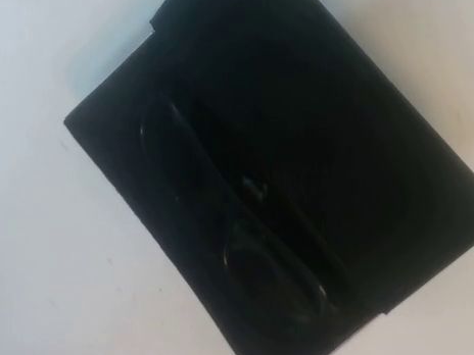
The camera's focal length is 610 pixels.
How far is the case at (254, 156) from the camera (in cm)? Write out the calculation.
Real size: about 16.5 cm
Endpoints: (148, 38), (391, 309)
Apparent size = sqrt((391 - 148)^2 + (309 - 38)^2) = 364 px
Depth = focal length * real size / apparent size = 610 * 16.5 / 364 = 27.7 cm
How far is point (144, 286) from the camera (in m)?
0.323
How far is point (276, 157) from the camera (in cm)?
27.1
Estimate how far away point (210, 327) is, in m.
0.312
